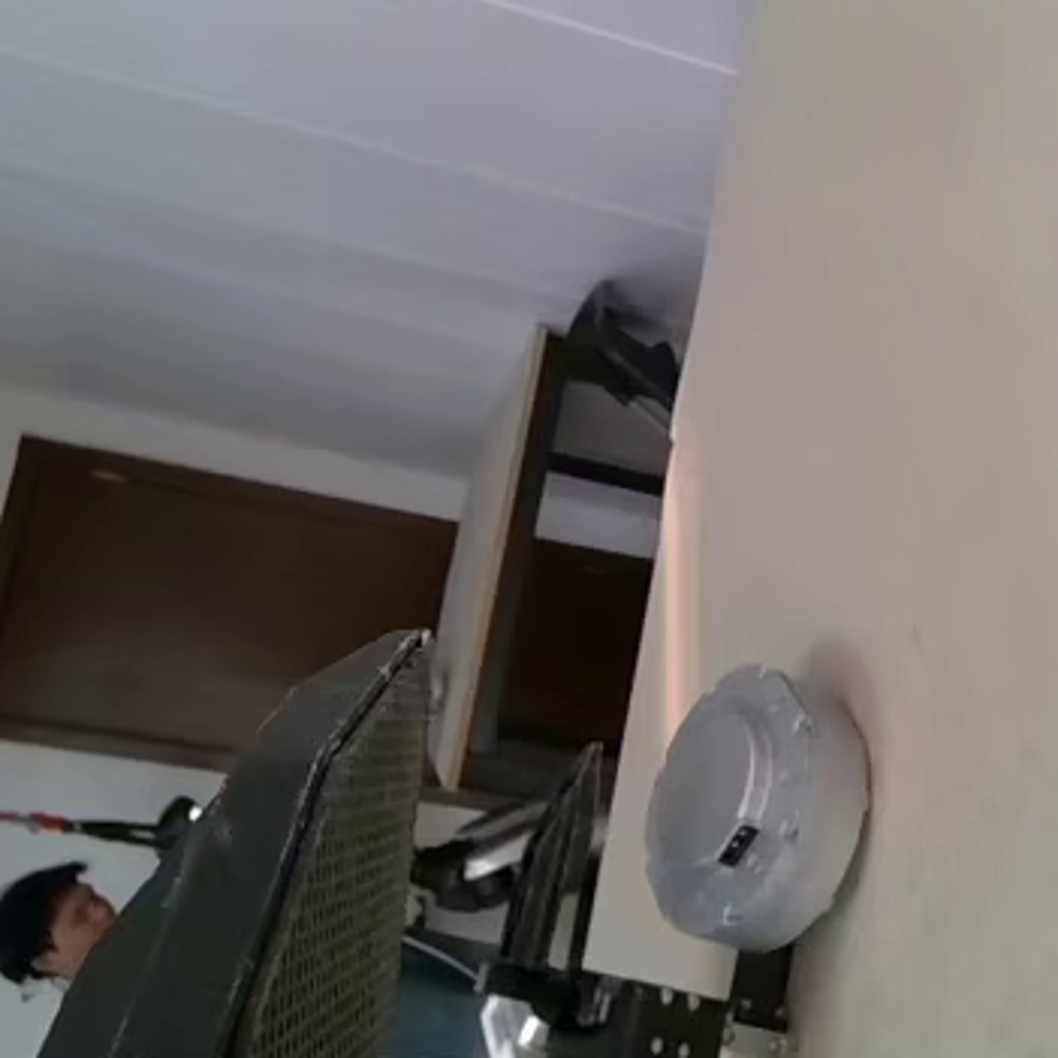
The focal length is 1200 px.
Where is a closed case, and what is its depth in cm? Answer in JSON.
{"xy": [755, 803], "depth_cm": 41.3}
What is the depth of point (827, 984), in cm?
41.5
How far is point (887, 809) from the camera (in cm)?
40.2
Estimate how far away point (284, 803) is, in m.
0.077
